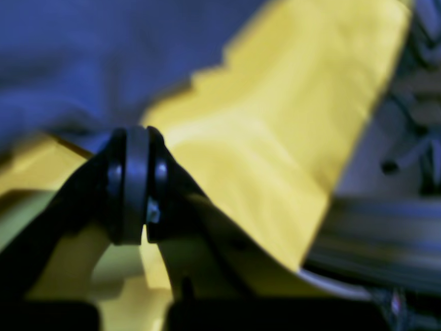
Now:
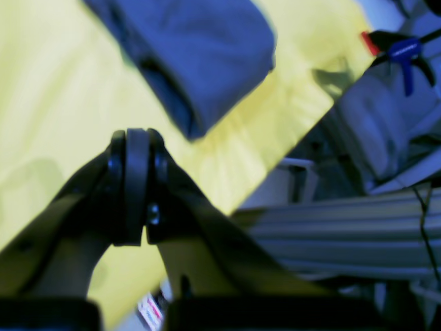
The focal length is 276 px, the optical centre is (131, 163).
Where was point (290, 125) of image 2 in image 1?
[347, 101]
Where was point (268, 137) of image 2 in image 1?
[318, 146]
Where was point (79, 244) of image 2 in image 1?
on the gripper
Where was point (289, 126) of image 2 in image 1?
[346, 104]
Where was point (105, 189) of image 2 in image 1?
on the gripper
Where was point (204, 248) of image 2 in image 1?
on the gripper
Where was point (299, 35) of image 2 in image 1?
out of view
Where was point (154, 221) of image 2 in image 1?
on the gripper
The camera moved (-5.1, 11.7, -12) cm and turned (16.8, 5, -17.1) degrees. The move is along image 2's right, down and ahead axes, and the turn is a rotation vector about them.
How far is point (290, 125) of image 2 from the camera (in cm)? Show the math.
Match in image 1: (347, 101)
Lens distortion: small
Corrected for the turn = (347, 101) rotated by (-16.8, -5, 17.1) degrees = (309, 242)
Disparity in y = 242 - 125 = 117 px
Pixels from centre = 242 - 163 = 79 px
Depth = (focal length × move down - pixels from centre × move ahead) / disparity = (276 × 11.7 - 79 × (-12)) / 117 = (3229.2 - (-948)) / 117 = 4177.2 / 117 = 35.7 cm
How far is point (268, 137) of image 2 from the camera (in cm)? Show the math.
Match in image 1: (318, 146)
Lens distortion: small
Corrected for the turn = (318, 146) rotated by (-16.8, -5, 17.1) degrees = (278, 279)
Disparity in y = 279 - 137 = 142 px
Pixels from centre = 279 - 163 = 116 px
Depth = (focal length × move down - pixels from centre × move ahead) / disparity = (276 × 11.7 - 116 × (-12)) / 142 = (3229.2 - (-1392)) / 142 = 4621.2 / 142 = 32.5 cm
